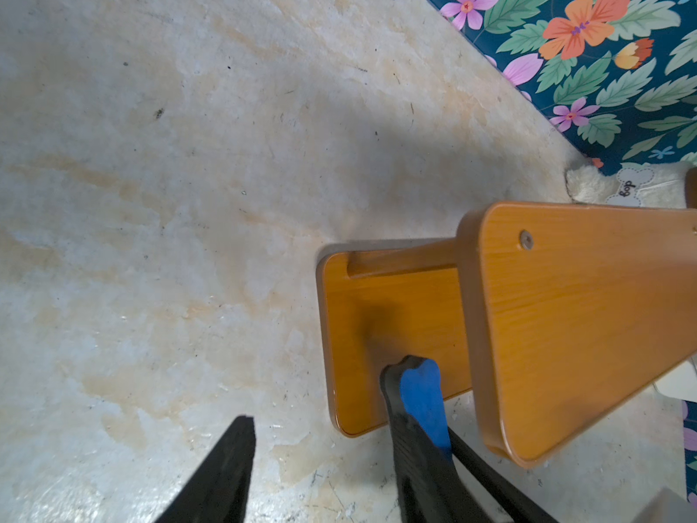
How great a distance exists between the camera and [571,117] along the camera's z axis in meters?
0.496

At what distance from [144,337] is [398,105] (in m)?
0.296

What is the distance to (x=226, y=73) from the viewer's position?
21.7 cm

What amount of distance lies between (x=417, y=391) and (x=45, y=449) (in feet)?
0.672

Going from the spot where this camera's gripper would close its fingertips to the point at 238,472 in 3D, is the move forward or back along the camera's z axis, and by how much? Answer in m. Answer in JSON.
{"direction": "back", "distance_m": 0.020}

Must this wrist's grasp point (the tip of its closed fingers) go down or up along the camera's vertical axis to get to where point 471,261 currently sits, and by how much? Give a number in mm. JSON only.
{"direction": "up", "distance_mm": 51}

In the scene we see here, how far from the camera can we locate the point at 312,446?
0.217m

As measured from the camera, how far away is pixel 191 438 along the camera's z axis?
17.8 cm

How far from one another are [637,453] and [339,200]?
61.7cm

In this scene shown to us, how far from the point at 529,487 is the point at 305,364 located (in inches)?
12.36

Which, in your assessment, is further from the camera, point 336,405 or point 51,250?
point 336,405

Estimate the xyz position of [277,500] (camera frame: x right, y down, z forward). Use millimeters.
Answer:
(-50, 157, 200)

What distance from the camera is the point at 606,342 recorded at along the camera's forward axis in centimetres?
15.7

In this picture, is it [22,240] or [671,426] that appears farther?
[671,426]

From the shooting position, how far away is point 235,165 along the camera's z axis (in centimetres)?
21.1

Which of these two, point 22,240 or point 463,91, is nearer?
point 22,240

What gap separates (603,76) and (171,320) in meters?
0.593

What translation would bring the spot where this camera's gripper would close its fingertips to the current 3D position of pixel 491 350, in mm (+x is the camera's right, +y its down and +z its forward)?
(58, -21, 15)

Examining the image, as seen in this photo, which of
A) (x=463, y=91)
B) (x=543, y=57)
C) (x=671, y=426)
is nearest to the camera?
(x=463, y=91)

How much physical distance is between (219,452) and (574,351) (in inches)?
5.93

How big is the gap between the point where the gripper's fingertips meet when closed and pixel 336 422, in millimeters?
144

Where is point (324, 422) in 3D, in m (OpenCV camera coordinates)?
(-0.020, 0.117, 0.224)

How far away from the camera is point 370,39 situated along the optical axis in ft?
0.978

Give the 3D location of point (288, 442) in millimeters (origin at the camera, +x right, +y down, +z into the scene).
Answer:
(-44, 123, 208)

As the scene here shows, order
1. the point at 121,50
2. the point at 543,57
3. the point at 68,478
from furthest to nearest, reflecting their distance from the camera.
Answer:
the point at 543,57
the point at 121,50
the point at 68,478

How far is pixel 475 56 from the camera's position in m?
0.387

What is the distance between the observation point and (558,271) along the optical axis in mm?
138
